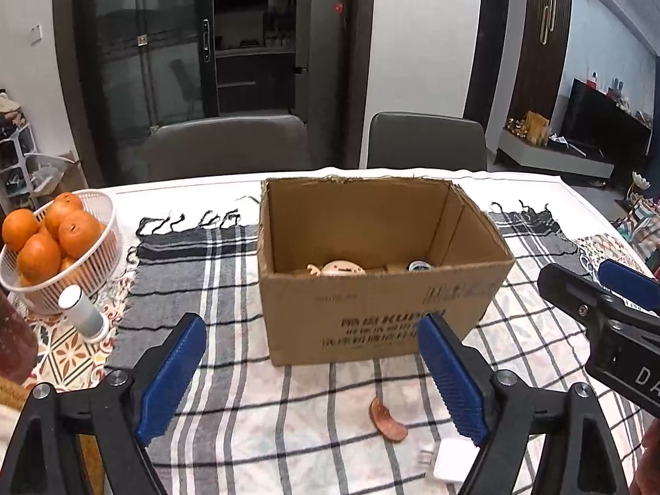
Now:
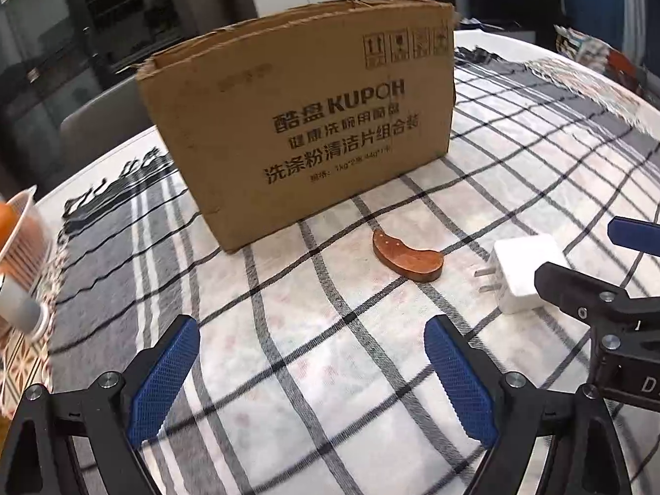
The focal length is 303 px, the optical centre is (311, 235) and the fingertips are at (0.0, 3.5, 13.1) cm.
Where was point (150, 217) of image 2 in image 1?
[220, 294]
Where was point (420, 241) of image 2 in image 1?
[402, 413]
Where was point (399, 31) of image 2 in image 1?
[459, 283]
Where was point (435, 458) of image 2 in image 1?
out of view
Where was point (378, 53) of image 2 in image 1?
[436, 295]
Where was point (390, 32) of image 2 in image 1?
[451, 284]
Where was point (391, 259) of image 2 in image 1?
[376, 420]
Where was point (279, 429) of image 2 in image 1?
[267, 488]
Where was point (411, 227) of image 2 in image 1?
[401, 400]
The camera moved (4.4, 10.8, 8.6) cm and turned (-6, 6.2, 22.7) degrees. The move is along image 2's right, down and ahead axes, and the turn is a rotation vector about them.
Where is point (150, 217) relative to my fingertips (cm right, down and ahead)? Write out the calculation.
Same point in image 1: (220, 294)
Lens distortion: too large to triangulate
Estimated depth: about 29.7 cm
Right of the camera: about -17.6 cm
Down from the camera: about -2.0 cm
Offset = (right, down, depth) - fingertips = (-17.6, -2.0, 29.7) - (0.0, 3.5, 13.1) = (-17.6, -5.5, 16.6) cm
Between the fingers? no
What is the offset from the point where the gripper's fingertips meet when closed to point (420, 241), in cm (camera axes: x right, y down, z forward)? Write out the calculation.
Same point in image 1: (402, 413)
Lens distortion: too large to triangulate
Estimated depth: about 21.1 cm
Right of the camera: about 8.0 cm
Down from the camera: about 0.5 cm
Offset = (right, down, depth) - fingertips = (8.0, 0.5, 21.1) - (0.0, 3.5, 13.1) = (8.0, -3.0, 8.0) cm
Between the fingers? no
